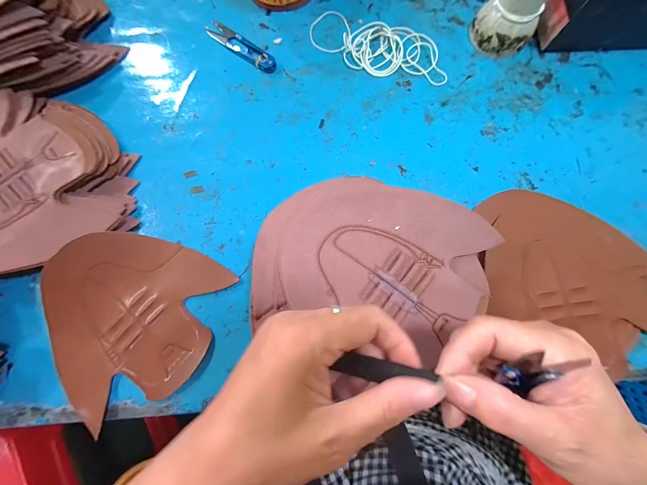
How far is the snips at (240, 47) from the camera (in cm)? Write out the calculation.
Edge pixels: (205, 27), (274, 71)
Actual span ≈ 10.1 cm
Apparent span = √((274 − 205)² + (71 − 27)²) = 82 px
Focal length ≈ 270 px
Depth = focal length × actual span / apparent span = 270 × 10.1 / 82 = 33.3 cm
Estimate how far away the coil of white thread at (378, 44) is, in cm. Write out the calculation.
Edge pixels: (310, 42), (446, 73)
Actual span ≈ 17.0 cm
Apparent span = √((446 − 310)² + (73 − 42)²) = 139 px
Depth = focal length × actual span / apparent span = 270 × 17.0 / 139 = 33.0 cm
